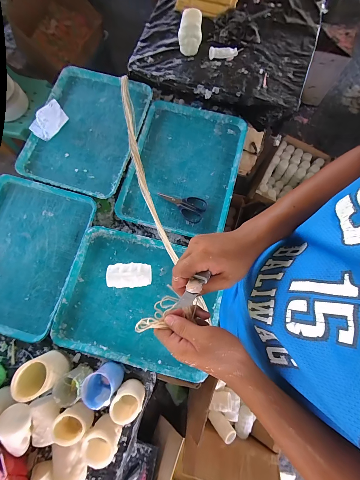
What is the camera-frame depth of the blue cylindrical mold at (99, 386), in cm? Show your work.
Opposite edges: (115, 362), (88, 408)
Physical span parallel to the image plane ≈ 13.3 cm
Span in the image = √((115 - 88)² + (408 - 362)²) = 53 px
Focal length ≈ 230 px
Depth = focal length · physical span / span in the image = 230 · 13.3 / 53 = 57.7 cm
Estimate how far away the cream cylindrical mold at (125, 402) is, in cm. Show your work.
Opposite edges: (139, 381), (116, 423)
Physical span parallel to the image plane ≈ 12.0 cm
Span in the image = √((139 - 116)² + (423 - 381)²) = 48 px
Depth = focal length · physical span / span in the image = 230 · 12.0 / 48 = 57.5 cm
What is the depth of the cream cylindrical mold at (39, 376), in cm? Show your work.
Opposite edges: (10, 393), (67, 357)
Physical span parallel to the image plane ≈ 16.7 cm
Span in the image = √((67 - 10)² + (393 - 357)²) = 67 px
Depth = focal length · physical span / span in the image = 230 · 16.7 / 67 = 57.3 cm
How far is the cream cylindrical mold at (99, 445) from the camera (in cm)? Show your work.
Opposite edges: (117, 424), (87, 465)
Physical span parallel to the image plane ≈ 11.9 cm
Span in the image = √((117 - 87)² + (465 - 424)²) = 51 px
Depth = focal length · physical span / span in the image = 230 · 11.9 / 51 = 53.7 cm
